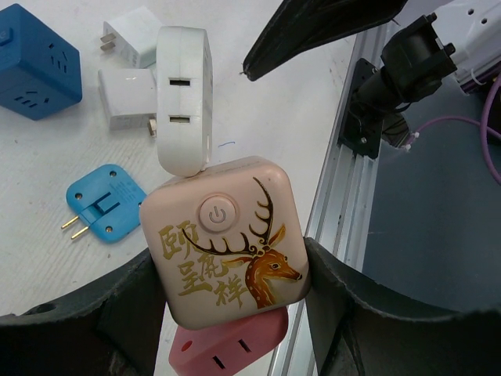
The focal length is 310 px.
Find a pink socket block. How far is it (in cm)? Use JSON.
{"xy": [220, 350], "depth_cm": 12.0}
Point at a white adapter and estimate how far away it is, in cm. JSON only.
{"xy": [183, 51], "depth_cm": 10.6}
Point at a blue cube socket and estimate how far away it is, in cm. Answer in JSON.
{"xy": [41, 78], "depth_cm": 24.0}
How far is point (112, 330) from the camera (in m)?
0.080
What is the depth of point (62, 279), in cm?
25.4
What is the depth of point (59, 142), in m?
0.289
